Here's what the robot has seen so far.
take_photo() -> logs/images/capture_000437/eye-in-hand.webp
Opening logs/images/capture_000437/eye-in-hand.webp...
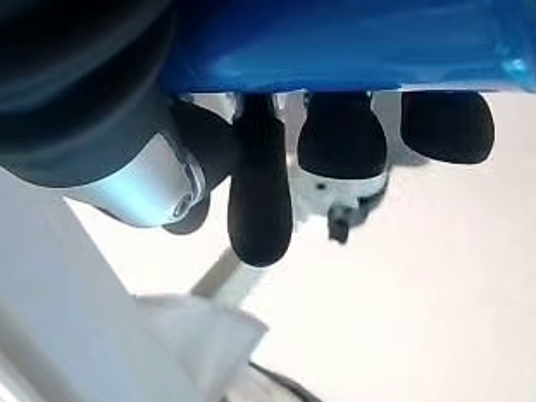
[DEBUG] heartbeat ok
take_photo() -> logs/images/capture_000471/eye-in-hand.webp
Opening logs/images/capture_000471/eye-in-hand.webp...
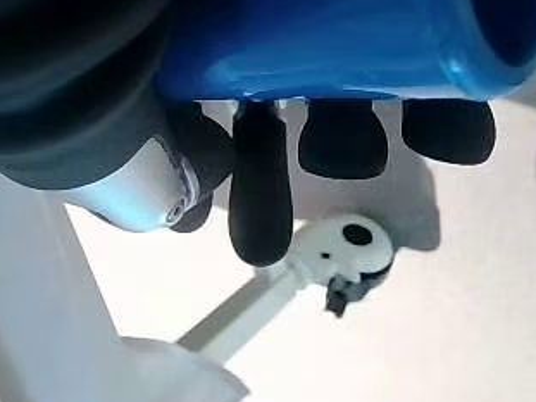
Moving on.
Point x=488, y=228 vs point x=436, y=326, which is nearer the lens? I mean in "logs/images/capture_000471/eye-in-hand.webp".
Point x=488, y=228.

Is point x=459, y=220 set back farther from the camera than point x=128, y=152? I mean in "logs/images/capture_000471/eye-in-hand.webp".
Yes.

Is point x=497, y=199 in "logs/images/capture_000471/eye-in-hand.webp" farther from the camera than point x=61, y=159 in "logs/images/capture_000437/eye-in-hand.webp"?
Yes.

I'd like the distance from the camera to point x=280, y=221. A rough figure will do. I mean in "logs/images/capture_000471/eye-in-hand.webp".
13 cm.

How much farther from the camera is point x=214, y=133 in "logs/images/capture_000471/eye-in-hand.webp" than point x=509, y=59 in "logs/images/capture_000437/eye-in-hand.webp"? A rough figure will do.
5 cm.

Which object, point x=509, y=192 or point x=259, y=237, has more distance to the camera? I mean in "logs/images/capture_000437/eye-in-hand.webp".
Point x=509, y=192.

